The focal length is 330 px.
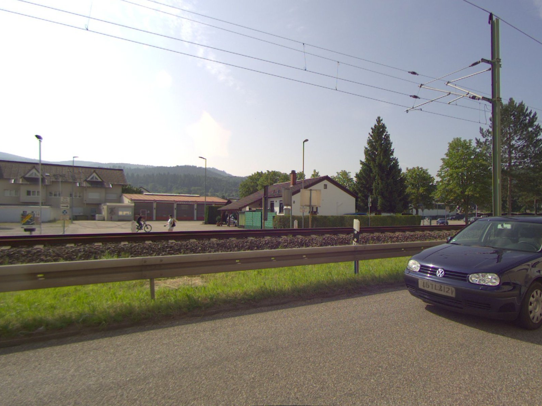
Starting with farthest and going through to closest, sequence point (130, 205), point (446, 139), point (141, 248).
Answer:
point (130, 205) → point (446, 139) → point (141, 248)

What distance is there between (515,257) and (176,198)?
71408 millimetres

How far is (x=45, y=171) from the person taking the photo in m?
75.3

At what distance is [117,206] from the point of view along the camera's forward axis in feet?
213

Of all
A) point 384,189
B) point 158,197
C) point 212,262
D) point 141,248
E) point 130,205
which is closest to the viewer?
point 212,262

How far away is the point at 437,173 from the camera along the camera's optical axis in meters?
45.0

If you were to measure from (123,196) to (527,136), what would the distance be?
71.6m

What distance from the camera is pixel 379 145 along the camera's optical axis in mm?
41992

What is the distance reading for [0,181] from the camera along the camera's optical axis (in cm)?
6788

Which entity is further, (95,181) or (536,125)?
(95,181)

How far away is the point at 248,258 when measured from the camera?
18.9 feet

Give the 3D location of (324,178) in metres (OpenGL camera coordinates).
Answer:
(6.21, 2.68, -38.42)

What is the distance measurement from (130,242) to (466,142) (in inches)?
1814

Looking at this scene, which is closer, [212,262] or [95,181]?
[212,262]

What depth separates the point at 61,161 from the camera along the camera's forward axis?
7732 centimetres

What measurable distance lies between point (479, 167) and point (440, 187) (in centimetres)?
589

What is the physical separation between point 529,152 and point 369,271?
45.6m

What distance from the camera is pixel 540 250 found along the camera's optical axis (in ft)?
16.0

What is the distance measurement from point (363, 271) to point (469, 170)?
144 ft

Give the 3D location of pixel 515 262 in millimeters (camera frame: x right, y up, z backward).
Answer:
(3570, -839, -4664)

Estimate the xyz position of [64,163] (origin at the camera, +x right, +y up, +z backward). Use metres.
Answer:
(-45.98, 8.49, -77.52)

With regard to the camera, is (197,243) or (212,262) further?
(197,243)

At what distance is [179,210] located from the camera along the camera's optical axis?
7499cm
